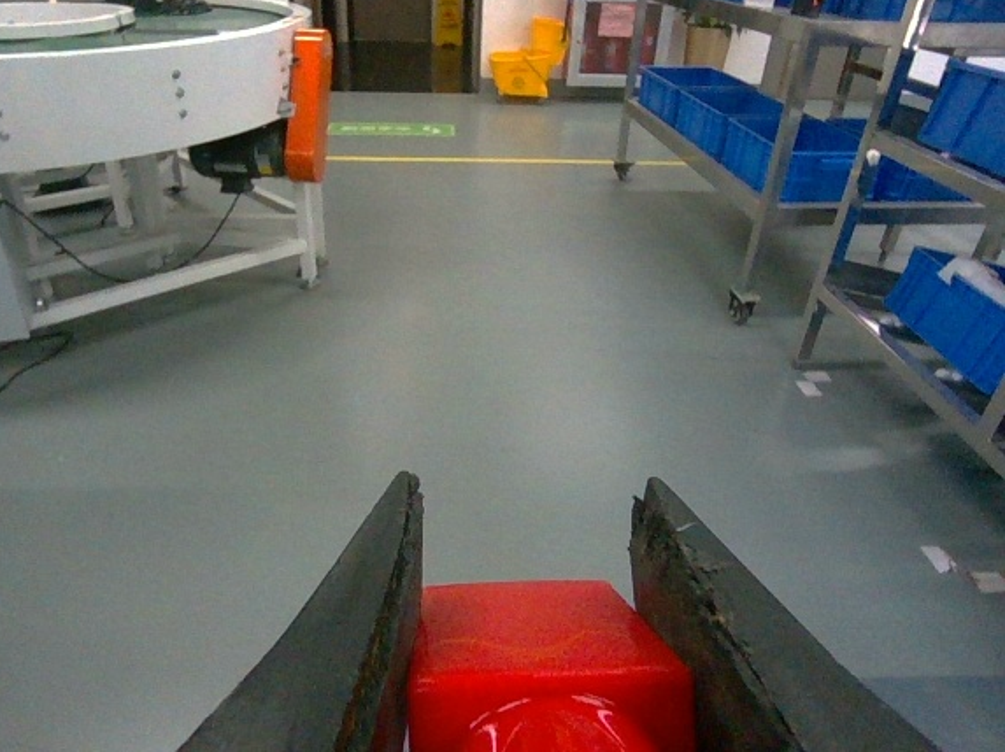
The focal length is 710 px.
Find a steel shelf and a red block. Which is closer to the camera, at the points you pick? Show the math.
Steel shelf: at (779, 160), depth ≈ 201.1 cm
Red block: at (548, 666), depth ≈ 7.8 cm
Comparison: 7.8 < 201.1
Closer to the camera: red block
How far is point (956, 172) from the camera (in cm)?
144.0
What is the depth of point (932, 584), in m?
1.394
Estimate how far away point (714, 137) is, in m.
2.509
